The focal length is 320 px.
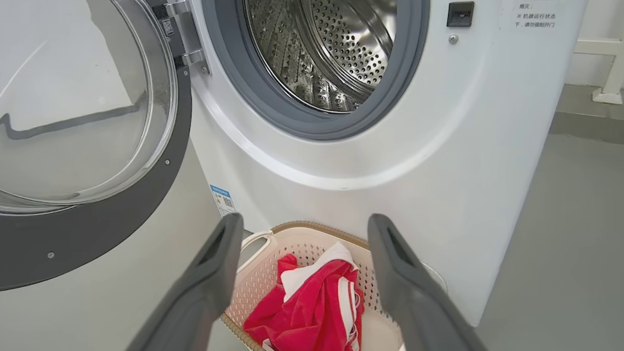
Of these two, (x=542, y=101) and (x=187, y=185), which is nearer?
(x=542, y=101)

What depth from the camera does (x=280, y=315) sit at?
0.48 meters

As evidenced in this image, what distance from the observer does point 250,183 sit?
63.1 centimetres

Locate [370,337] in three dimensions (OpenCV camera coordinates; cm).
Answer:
(9.8, 27.2, 51.7)

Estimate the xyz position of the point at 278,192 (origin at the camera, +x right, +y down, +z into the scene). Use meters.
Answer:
(-0.065, 0.032, 0.591)

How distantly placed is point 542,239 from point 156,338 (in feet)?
2.63

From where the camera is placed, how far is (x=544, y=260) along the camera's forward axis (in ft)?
2.05

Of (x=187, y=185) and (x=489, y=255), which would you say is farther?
(x=187, y=185)

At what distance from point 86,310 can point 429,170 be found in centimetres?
73.4

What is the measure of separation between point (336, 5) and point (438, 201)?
0.55m

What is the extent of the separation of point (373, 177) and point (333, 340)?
0.23m

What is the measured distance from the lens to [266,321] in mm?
527

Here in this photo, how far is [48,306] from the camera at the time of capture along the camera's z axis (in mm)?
646

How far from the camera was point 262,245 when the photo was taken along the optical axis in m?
0.60

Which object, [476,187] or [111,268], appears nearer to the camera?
[476,187]

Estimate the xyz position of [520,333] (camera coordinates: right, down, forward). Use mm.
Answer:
(339, 257, 506)

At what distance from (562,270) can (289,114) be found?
23.20 inches

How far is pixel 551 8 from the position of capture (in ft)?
0.86

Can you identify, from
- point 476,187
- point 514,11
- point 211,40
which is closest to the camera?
point 514,11

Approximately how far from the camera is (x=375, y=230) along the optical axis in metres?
0.10

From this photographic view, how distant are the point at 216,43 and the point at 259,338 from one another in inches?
18.23

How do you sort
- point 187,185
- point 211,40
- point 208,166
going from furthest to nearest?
point 187,185 > point 208,166 > point 211,40

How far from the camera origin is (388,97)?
0.39 m
